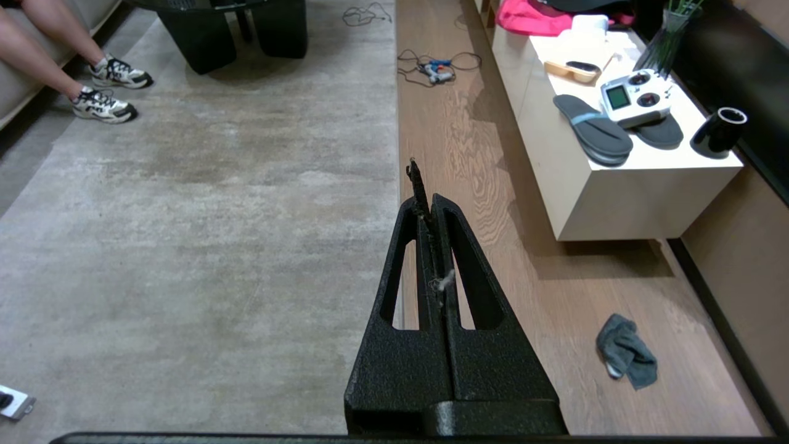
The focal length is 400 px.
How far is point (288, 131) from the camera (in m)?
1.685
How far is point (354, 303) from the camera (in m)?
1.193
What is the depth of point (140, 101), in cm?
183.1
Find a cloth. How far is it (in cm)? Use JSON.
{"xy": [629, 358], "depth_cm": 105.2}
